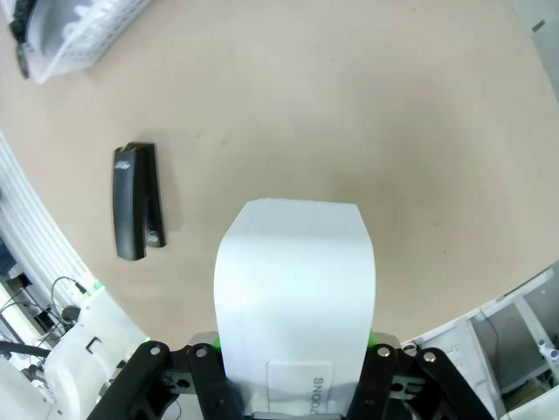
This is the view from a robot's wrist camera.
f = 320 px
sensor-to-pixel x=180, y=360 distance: 3.9 in
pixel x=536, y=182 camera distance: 8.6 in
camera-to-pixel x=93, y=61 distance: 10.8 in
